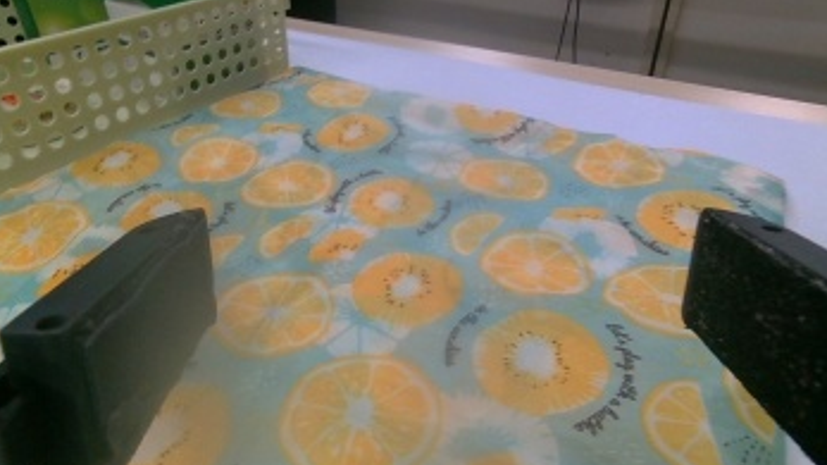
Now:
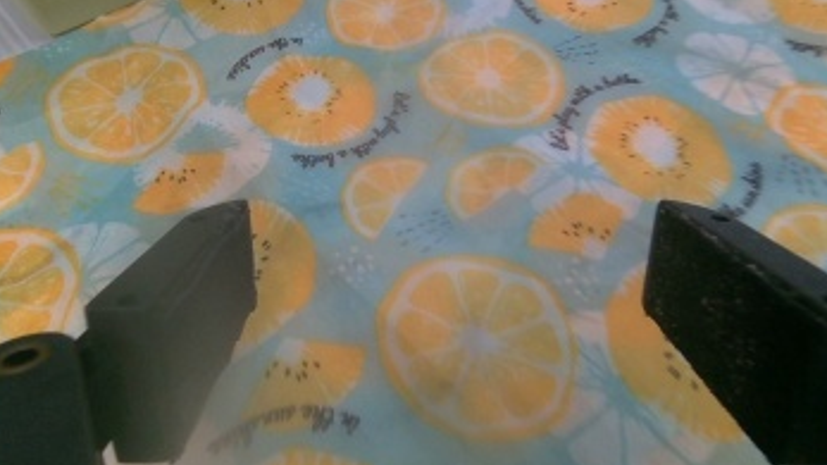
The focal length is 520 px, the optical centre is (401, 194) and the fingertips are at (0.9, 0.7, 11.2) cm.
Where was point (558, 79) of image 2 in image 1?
[332, 179]
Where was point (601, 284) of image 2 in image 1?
[350, 271]
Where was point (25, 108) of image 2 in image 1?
out of view
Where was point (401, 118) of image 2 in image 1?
[229, 215]
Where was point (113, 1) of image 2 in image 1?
[18, 179]
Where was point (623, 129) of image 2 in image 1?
[370, 197]
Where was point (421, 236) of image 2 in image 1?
[240, 270]
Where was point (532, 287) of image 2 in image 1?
[309, 280]
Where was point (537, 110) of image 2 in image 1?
[317, 196]
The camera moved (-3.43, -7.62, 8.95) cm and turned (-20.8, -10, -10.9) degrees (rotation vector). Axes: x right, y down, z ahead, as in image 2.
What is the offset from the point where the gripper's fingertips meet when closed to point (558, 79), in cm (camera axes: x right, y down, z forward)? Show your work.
Same point in image 1: (332, 179)
Lens distortion: small
Corrected for the turn = (332, 179) rotated by (20.8, 10, 10.9) degrees = (445, -25)
Parallax in x = 445 - 558 = -113 px
Pixels from centre = 445 - 401 = 44 px
Depth = (focal length * move right - pixels from centre * move ahead) / parallax = (520 * (-3.43) - 44 * 8.95) / (-113) = (-1783.6 - 393.8) / (-113) = -2177.4 / (-113) = 19.3 cm
Right of the camera = (x - centre x) * depth / focal length = (558 - 401) * 19.3 / 520 = 5.8 cm
Down from the camera = (y - centre y) * depth / focal length = (79 - 194) * 19.3 / 520 = -4.3 cm
Offset = (right, down, depth) - fingertips = (5.8, -4.3, 19.3) - (0.9, 0.7, 11.2) = (4.9, -5.0, 8.1) cm
Between the fingers? no
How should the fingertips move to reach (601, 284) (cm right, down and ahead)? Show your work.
Same point in image 1: (350, 271)
Lens distortion: small
Corrected for the turn = (350, 271) rotated by (20.8, 10, 10.9) degrees = (446, 78)
Parallax in y = 78 - 284 = -206 px
Pixels from centre = 78 - 194 = -116 px
Depth = (focal length * move down - pixels from centre * move ahead) / parallax = (520 * (-7.62) - (-116) * 8.95) / (-206) = (-3962.4 - (-1038.2)) / (-206) = -2924.2 / (-206) = 14.2 cm
Right of the camera = (x - centre x) * depth / focal length = (601 - 401) * 14.2 / 520 = 5.5 cm
Down from the camera = (y - centre y) * depth / focal length = (284 - 194) * 14.2 / 520 = 2.5 cm
Offset = (right, down, depth) - fingertips = (5.5, 2.5, 14.2) - (0.9, 0.7, 11.2) = (4.6, 1.8, 3.0) cm
Between the fingers? no
